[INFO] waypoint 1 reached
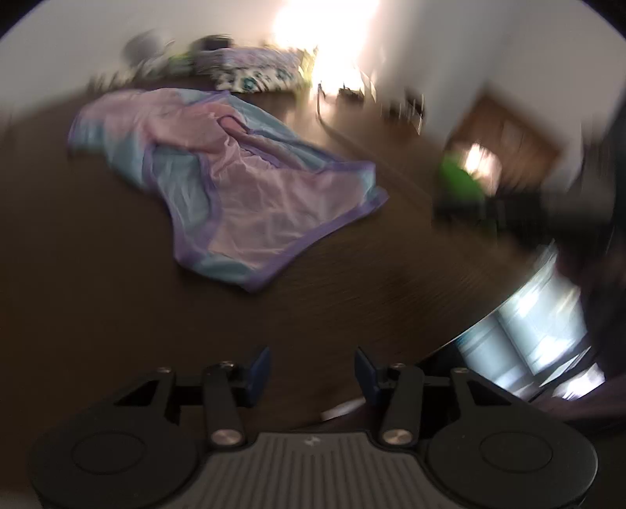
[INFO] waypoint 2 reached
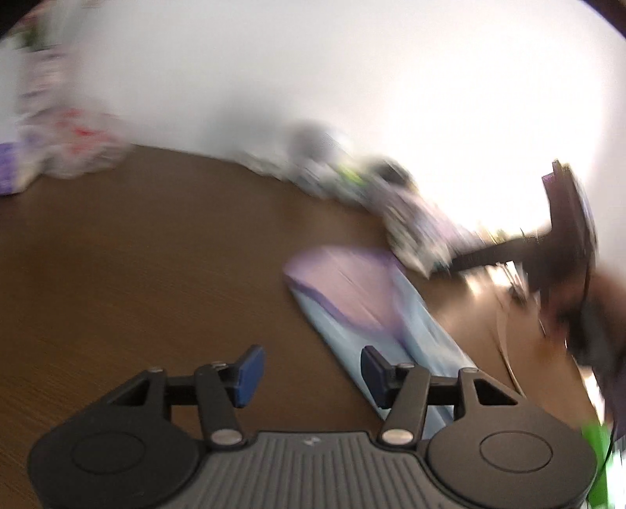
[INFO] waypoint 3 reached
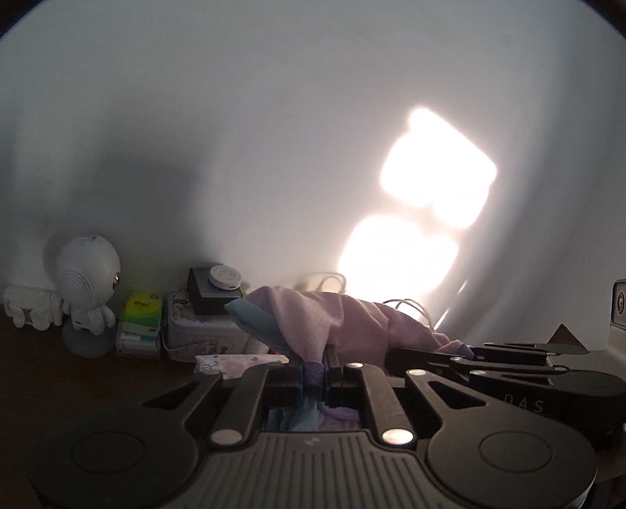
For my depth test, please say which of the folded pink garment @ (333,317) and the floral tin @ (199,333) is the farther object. floral tin
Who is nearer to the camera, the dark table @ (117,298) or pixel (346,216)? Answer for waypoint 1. dark table @ (117,298)
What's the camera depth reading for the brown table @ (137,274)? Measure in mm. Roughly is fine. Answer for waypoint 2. 250
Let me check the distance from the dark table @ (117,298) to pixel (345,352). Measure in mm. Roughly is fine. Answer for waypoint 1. 164
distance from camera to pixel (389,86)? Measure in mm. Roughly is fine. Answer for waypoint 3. 303
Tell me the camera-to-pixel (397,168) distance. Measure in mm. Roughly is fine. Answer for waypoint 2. 554
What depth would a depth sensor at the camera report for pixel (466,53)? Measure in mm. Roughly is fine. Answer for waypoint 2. 403
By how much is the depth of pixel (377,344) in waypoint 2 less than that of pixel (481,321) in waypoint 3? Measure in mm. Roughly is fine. 498
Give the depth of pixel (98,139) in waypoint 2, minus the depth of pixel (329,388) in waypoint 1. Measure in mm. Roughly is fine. 189
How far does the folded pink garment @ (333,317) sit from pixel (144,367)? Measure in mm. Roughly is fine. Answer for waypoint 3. 260
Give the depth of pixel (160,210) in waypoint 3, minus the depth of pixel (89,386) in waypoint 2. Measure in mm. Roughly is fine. 143
